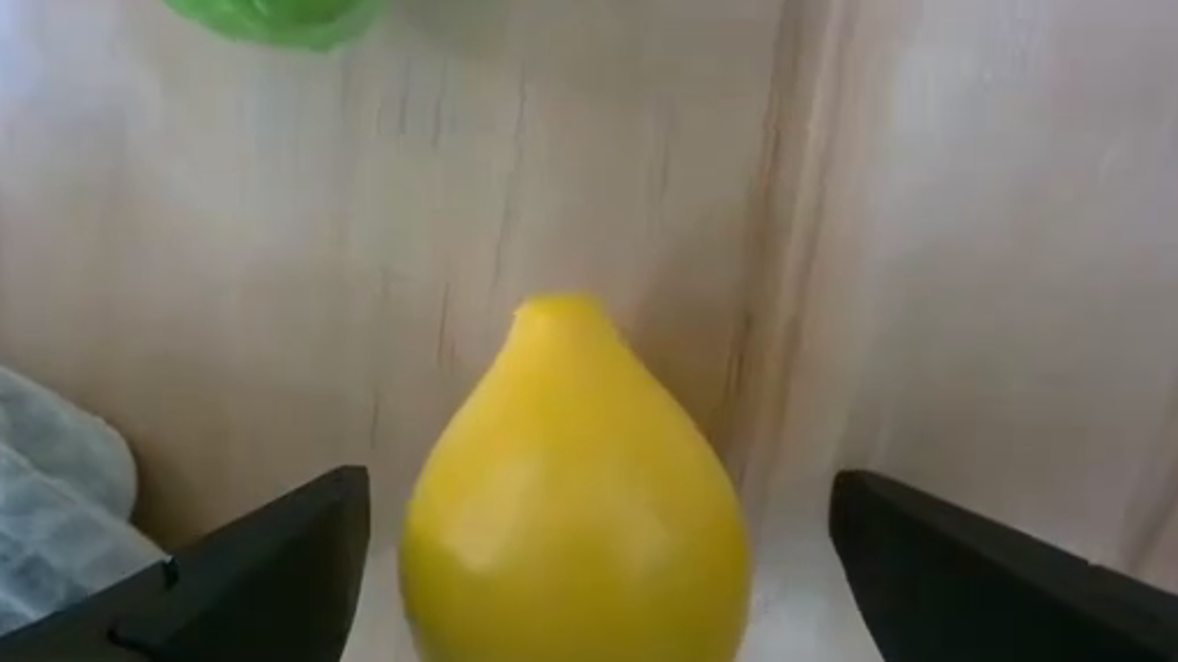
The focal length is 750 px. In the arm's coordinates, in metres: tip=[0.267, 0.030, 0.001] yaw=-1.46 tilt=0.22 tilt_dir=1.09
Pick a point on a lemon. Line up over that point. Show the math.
Lemon: at (575, 558)
Where the gripper would land: (608, 498)
Gap right in the image ≈ -0.001 m
Gap up in the image ≈ 0.001 m
Image right, in the arm's axes = (cos(yaw), sin(yaw)) = (cos(-1.46), sin(-1.46)) = (0.111, -0.994)
Image up, in the arm's axes = (-sin(yaw), cos(yaw)) = (0.994, 0.111)
Move = gap right × image right + gap up × image up = -0.001 × (0.111, -0.994) + 0.001 × (0.994, 0.111) = (0.001, 0.001) m
Target = tip + move = (0.267, 0.030) + (0.001, 0.001) = (0.268, 0.031) m
Distance to move = √(0.001² + 0.001²) = 0.001 m
Lined up before the move (within 0.02 m)? 0.001 < 0.02, so yes
